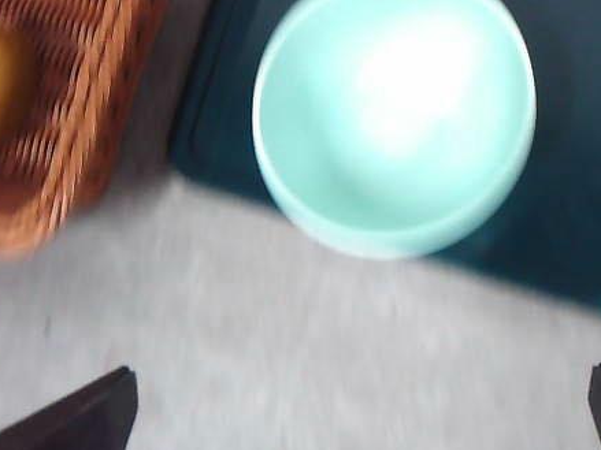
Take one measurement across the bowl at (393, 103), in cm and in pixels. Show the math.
Physical span ≈ 12.0 cm
Opposite edges: (252, 108), (535, 108)
Span in pixels = 535 - 252 = 283 px
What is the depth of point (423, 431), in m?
0.30
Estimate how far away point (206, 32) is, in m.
0.34
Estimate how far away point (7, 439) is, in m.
0.09
